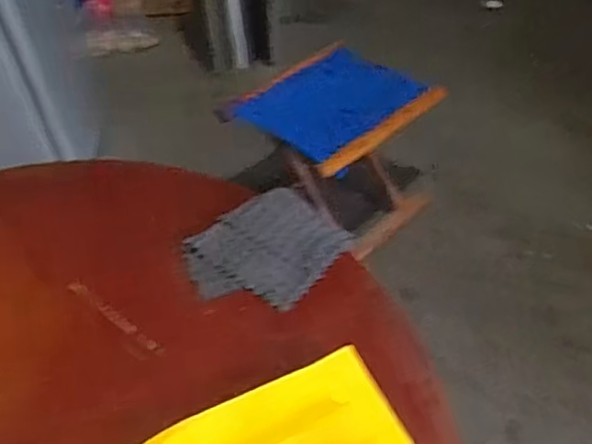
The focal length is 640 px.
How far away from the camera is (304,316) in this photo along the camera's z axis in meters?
0.567

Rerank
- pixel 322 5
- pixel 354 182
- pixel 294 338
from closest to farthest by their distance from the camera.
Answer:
1. pixel 294 338
2. pixel 354 182
3. pixel 322 5

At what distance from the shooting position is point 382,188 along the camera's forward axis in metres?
1.320

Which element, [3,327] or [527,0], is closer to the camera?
[3,327]

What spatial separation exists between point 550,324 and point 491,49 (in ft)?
3.666

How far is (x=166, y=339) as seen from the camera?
22.21 inches

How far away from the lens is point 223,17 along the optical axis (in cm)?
173.9

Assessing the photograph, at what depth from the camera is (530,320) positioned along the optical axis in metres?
1.263

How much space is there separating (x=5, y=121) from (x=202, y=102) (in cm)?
70.4

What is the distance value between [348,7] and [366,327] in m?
1.393

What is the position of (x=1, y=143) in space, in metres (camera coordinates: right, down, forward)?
(-0.602, -0.161, 1.343)

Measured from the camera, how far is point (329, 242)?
63.0 centimetres

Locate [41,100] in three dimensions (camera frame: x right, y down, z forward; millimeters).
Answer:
(-517, -248, 1332)

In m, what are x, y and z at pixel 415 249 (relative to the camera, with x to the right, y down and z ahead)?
(0.225, 0.051, 1.192)

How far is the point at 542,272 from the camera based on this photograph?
1239mm

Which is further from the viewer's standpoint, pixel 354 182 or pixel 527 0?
pixel 527 0

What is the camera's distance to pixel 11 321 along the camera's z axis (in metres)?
0.581

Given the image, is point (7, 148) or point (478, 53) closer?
point (7, 148)

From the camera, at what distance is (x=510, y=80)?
197.8cm

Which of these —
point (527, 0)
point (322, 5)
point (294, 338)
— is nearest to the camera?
point (294, 338)

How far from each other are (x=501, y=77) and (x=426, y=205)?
0.878 m

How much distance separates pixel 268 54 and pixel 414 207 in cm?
74.3

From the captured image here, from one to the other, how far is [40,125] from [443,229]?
0.850 meters
